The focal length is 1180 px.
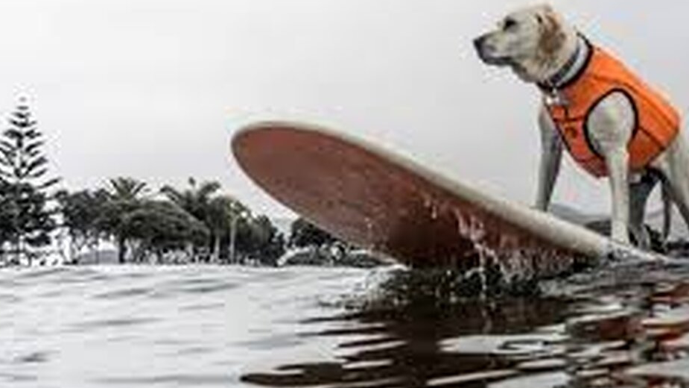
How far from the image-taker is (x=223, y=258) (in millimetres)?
37362

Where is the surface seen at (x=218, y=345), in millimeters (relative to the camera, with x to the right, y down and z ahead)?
(-534, 640, 5024)

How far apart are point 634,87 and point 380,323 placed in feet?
10.1

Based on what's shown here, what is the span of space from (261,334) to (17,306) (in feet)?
9.75

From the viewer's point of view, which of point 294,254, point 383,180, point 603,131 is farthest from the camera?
point 294,254

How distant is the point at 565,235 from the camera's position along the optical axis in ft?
20.7

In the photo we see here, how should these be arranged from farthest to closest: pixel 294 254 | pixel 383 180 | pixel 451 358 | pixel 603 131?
1. pixel 294 254
2. pixel 603 131
3. pixel 383 180
4. pixel 451 358

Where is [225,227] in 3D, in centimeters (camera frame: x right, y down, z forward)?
(-379, 105, 3764)

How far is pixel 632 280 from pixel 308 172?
1850 mm

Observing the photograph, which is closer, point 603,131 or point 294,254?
point 603,131

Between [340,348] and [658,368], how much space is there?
1.32 m

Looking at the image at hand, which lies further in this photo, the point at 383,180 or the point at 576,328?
the point at 383,180

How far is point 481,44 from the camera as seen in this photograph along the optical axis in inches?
300

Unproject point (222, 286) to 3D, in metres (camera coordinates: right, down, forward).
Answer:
(-0.80, 0.60, 7.72)

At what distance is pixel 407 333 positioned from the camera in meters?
4.77

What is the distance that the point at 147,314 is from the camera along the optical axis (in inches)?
258

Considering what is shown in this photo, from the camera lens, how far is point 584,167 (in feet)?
25.0

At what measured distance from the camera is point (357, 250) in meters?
7.54

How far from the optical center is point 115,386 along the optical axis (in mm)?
4208

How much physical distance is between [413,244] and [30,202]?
1435 inches

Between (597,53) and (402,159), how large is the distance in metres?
2.22

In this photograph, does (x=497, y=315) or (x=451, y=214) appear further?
(x=451, y=214)

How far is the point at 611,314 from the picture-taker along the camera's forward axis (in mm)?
4857
